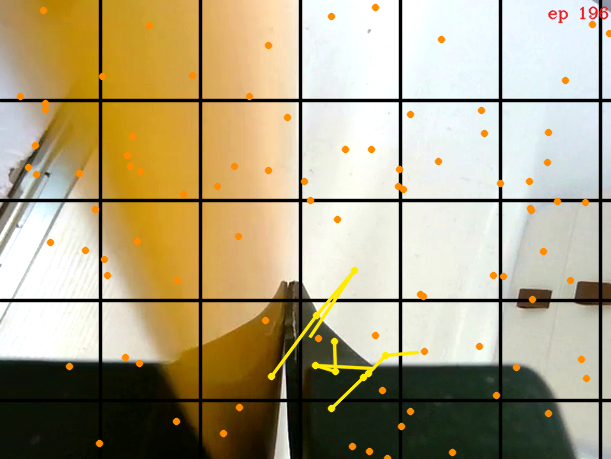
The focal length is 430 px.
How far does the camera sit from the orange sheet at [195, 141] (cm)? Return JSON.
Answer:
{"estimate_cm": 42.7}
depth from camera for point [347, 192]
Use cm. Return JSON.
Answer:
{"estimate_cm": 46.7}
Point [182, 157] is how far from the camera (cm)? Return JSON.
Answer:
{"estimate_cm": 42.1}
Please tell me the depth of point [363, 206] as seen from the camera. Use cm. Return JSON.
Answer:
{"estimate_cm": 46.9}
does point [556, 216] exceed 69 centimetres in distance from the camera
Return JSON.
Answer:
{"estimate": false}
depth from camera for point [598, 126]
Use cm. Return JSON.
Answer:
{"estimate_cm": 60.0}
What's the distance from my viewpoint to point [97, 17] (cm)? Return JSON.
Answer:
{"estimate_cm": 42.2}
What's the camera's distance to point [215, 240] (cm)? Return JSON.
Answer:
{"estimate_cm": 41.5}
